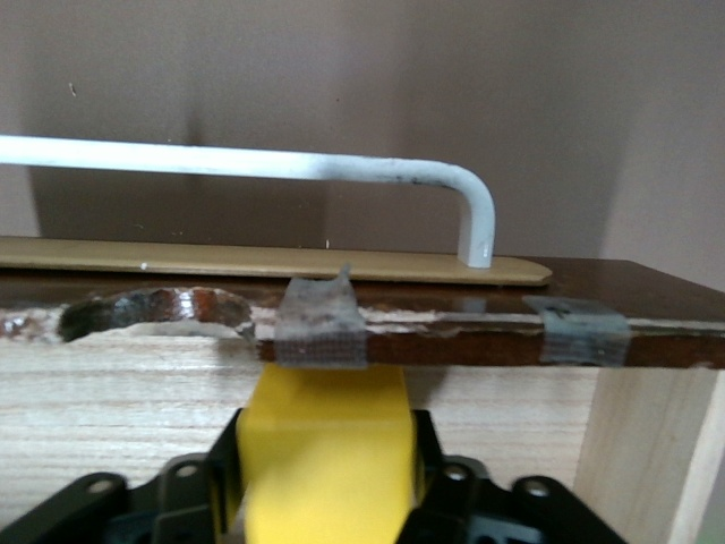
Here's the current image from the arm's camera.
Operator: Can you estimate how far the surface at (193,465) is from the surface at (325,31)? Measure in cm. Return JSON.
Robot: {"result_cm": 22.8}
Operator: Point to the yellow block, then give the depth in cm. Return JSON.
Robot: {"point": [326, 452], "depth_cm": 12.2}
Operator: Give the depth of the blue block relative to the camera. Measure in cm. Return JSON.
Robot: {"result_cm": null}
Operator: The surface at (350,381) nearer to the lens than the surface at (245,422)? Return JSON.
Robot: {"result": false}
